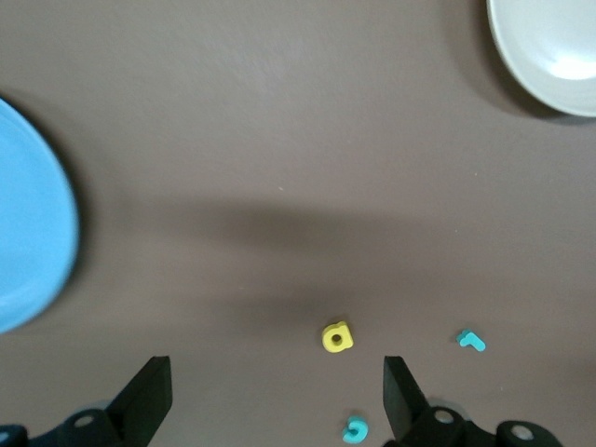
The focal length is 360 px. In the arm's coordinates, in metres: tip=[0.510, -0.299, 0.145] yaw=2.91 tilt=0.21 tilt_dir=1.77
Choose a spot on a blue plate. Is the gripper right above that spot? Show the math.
Blue plate: pixel (38, 209)
Spot straight below the gripper: (273, 253)
Offset right in the picture ≈ -0.177 m
Offset up in the picture ≈ 0.047 m
Picture right, in the arm's axes = (cos(yaw), sin(yaw)) = (cos(2.91), sin(2.91)) = (-0.973, 0.230)
Picture up, in the arm's axes = (-sin(yaw), cos(yaw)) = (-0.230, -0.973)
Move = offset right × picture right + offset up × picture up = -0.177 × (-0.973, 0.230) + 0.047 × (-0.230, -0.973) = (0.161, -0.086) m
Goal = tip + move = (0.510, -0.299) + (0.161, -0.086) = (0.671, -0.385) m
Distance to move = √(0.161² + (-0.086)²) = 0.183 m
Lined up (within 0.02 m)? 0.183 ≥ 0.02, so no
